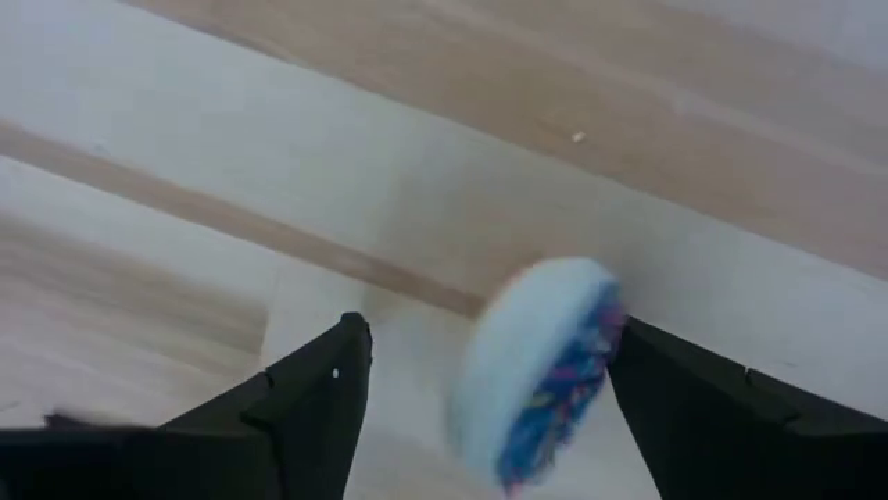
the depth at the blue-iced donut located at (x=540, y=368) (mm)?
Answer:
Maybe 95 mm.
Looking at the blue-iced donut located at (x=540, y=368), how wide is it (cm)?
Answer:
3.1 cm
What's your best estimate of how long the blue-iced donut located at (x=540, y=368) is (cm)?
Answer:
Somewhere around 5.4 cm.
